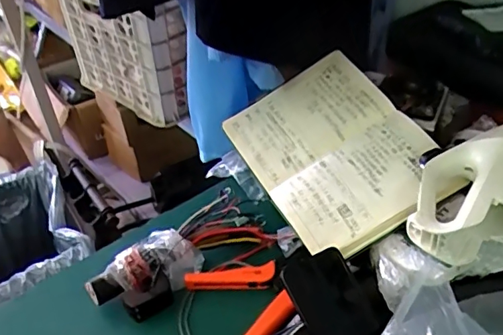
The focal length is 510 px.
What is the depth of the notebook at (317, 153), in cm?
68.7
